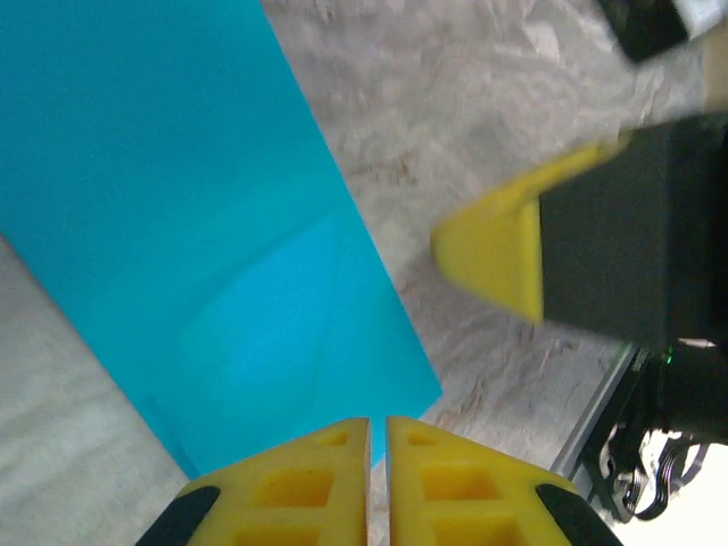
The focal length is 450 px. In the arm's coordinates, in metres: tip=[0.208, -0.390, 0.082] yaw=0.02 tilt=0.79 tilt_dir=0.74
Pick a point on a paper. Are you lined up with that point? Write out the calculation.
Paper: pixel (205, 228)
Spot straight below the gripper: (252, 386)
Offset right in the image ≈ -0.016 m
Offset up in the image ≈ 0.050 m
Image right, in the arm's axes = (cos(yaw), sin(yaw)) = (cos(0.02), sin(0.02)) = (1.000, 0.020)
Image up, in the arm's axes = (-sin(yaw), cos(yaw)) = (-0.020, 1.000)
Move = offset right * image right + offset up * image up = -0.016 * (1.000, 0.020) + 0.050 * (-0.020, 1.000) = (-0.017, 0.050) m
Goal = tip + move = (0.208, -0.390) + (-0.017, 0.050) = (0.191, -0.340) m
Distance to move = sqrt((-0.017)^2 + 0.050^2) = 0.053 m
Lined up (within 0.02 m)? 0.053 >= 0.02, so no
